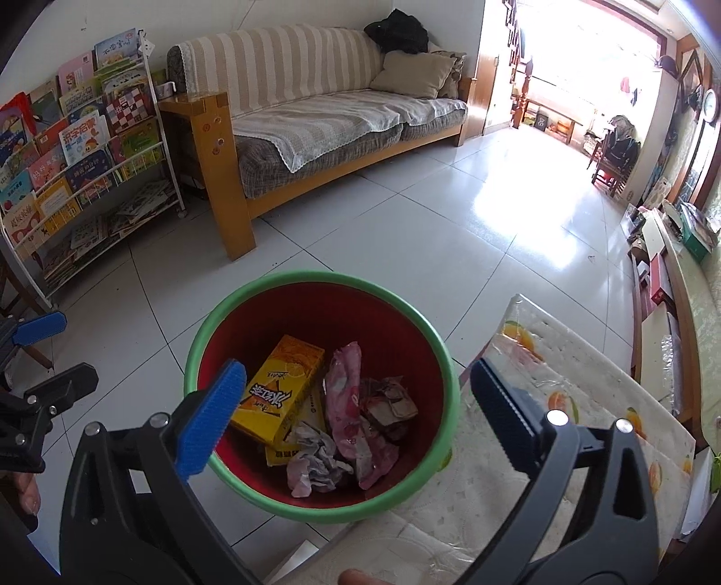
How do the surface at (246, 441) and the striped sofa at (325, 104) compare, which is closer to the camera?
surface at (246, 441)

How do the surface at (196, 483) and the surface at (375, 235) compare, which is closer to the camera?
surface at (196, 483)

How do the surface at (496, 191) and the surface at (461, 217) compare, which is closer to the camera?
surface at (461, 217)

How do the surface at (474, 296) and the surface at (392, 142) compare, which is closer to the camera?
surface at (474, 296)

